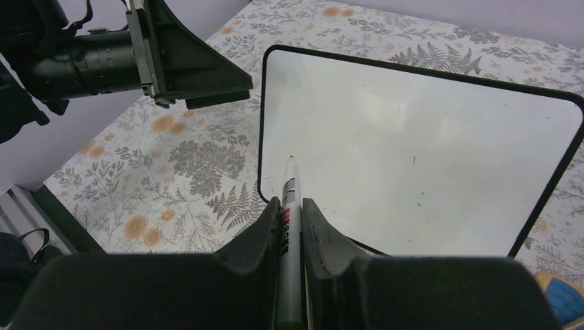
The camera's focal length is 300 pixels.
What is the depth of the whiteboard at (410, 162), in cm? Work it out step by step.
True size ~ 29.0 cm
Edges: (261, 137), (545, 186)
Apparent size = sqrt((545 - 261)**2 + (186 - 137)**2) = 288 px
Depth = focal length * true size / apparent size = 300 * 29.0 / 288 = 30.2 cm
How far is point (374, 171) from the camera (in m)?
0.316
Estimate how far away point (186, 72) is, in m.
0.264
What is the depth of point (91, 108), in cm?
63.3
